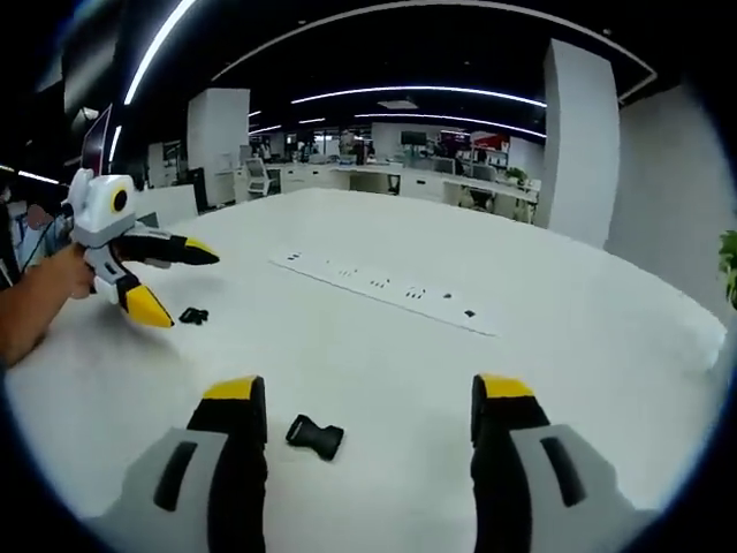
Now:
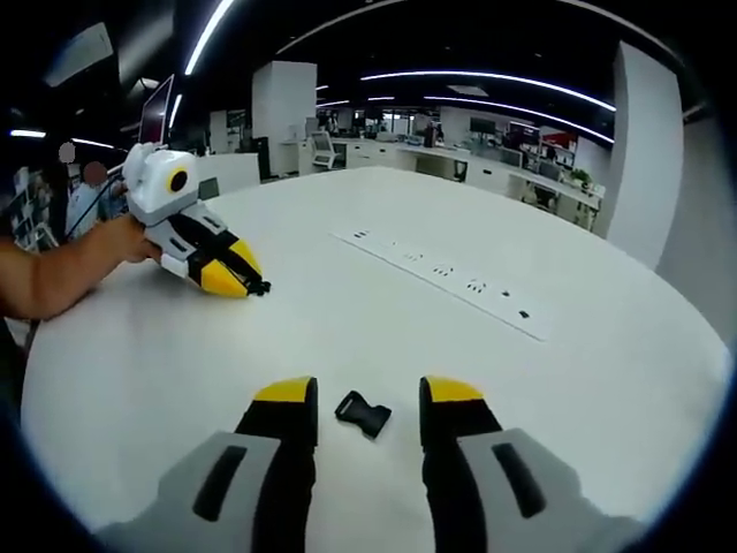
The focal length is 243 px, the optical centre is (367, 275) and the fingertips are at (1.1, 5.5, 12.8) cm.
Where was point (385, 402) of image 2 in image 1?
[335, 422]
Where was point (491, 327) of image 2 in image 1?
[436, 331]
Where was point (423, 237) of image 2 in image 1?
[358, 253]
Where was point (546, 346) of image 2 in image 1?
[497, 341]
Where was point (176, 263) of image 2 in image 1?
[107, 286]
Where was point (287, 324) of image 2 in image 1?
[228, 351]
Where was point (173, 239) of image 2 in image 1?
[107, 263]
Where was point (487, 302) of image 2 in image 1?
[428, 307]
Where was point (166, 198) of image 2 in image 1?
[110, 219]
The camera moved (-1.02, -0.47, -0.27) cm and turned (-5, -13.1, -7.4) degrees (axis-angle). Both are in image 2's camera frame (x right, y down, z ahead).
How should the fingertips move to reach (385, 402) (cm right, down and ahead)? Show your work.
In image 1: (335, 422)
Lens distortion: too large to triangulate
Depth ≈ 13.6 cm
Right of the camera ≈ 1.1 cm
Down from the camera ≈ 7.9 cm
Offset = (right, down, depth) - fingertips = (1.1, 7.9, 13.6) - (1.1, 5.5, 12.8) = (0.0, 2.4, 0.8) cm
Would the fingertips close on that exact spot? no
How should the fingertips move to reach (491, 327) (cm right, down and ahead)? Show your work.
In image 1: (436, 331)
Lens distortion: too large to triangulate
Depth ≈ 19.0 cm
Right of the camera ≈ 10.9 cm
Down from the camera ≈ 4.6 cm
Offset = (right, down, depth) - fingertips = (10.9, 4.6, 19.0) - (1.1, 5.5, 12.8) = (9.8, -0.9, 6.2) cm
Would the fingertips close on that exact spot? no
